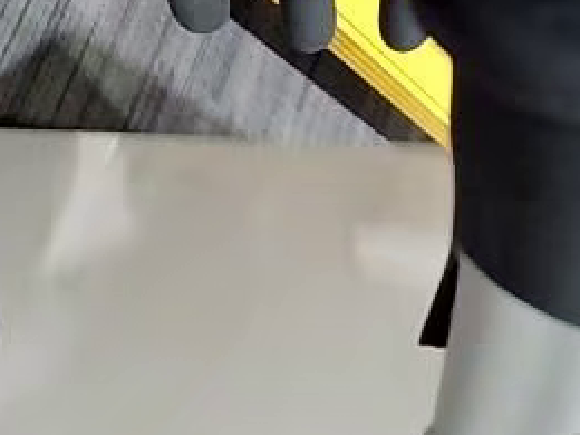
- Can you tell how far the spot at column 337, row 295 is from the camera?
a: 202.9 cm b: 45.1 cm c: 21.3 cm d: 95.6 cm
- c
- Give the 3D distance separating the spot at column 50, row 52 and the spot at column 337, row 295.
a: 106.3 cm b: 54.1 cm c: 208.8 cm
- b
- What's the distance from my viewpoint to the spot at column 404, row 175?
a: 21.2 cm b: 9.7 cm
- a
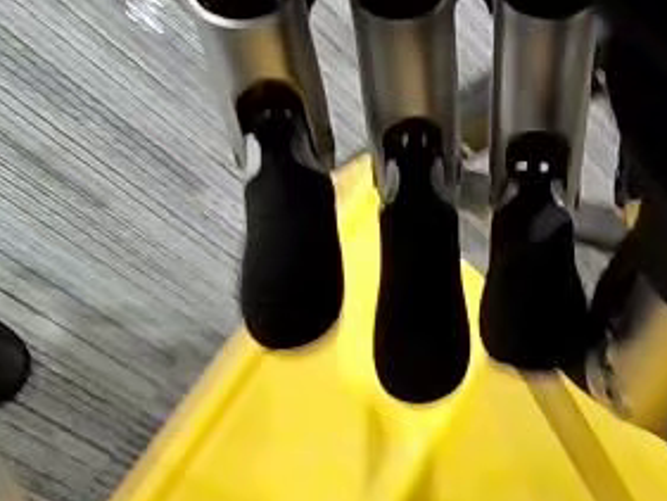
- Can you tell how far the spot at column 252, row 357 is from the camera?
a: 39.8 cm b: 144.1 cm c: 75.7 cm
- a
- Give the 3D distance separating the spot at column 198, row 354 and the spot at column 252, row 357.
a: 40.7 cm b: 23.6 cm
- b
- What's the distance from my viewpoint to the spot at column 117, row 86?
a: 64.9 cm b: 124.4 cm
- a
